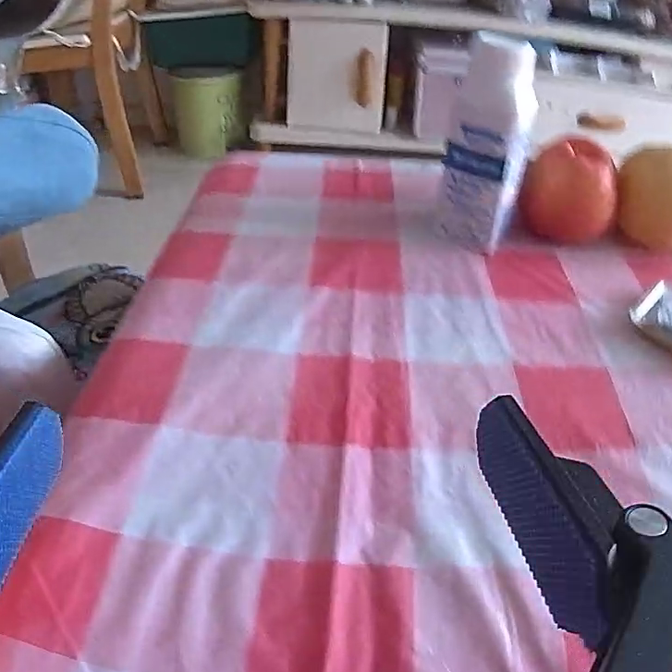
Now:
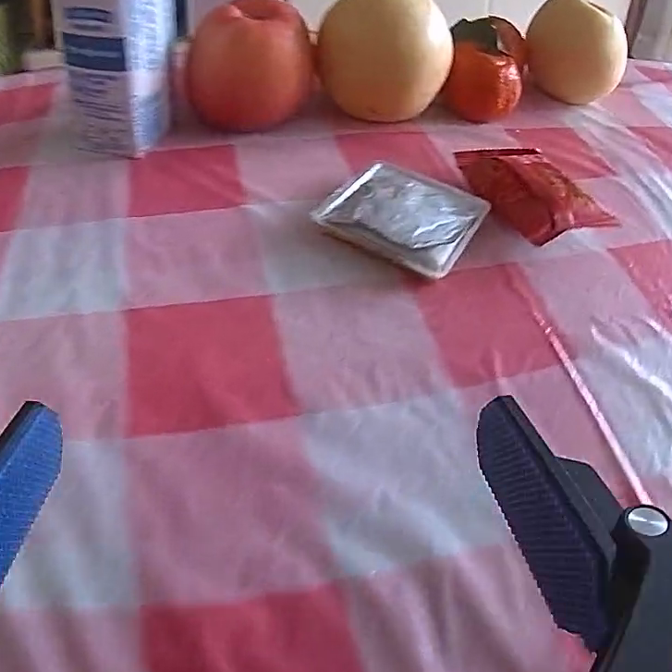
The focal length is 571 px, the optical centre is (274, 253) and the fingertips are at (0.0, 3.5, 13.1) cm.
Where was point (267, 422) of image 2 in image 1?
[619, 450]
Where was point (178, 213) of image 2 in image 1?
[531, 301]
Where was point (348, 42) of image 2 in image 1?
[643, 185]
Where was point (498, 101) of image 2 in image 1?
out of view
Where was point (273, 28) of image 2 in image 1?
[599, 167]
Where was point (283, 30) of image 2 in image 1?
[605, 169]
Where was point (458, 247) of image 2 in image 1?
out of view
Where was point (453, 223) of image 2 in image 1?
out of view
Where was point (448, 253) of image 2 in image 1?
out of view
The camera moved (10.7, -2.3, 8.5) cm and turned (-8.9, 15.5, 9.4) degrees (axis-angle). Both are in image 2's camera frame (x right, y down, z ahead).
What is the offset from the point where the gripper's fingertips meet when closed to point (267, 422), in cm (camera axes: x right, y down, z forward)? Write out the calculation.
Same point in image 1: (619, 450)
Lens distortion: too large to triangulate
Depth by eye ≈ 17.8 cm
Right of the camera ≈ -0.2 cm
Down from the camera ≈ 5.5 cm
From the fingertips = (right, down, depth) − fingertips = (-0.2, 5.5, 17.8) − (0.0, 3.5, 13.1) = (-0.2, 2.0, 4.7) cm
Between the fingers? no
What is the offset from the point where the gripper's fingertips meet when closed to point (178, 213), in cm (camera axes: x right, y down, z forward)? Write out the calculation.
Same point in image 1: (531, 301)
Lens distortion: too large to triangulate
Depth by eye ≈ 25.9 cm
Right of the camera = (x − centre x) × depth / focal length = (178 − 274) × 25.9 / 571 = -4.4 cm
Down from the camera = (y − centre y) × depth / focal length = (213 − 253) × 25.9 / 571 = -1.8 cm
From the fingertips = (right, down, depth) − fingertips = (-4.4, -1.8, 25.9) − (0.0, 3.5, 13.1) = (-4.4, -5.3, 12.8) cm
Between the fingers? no
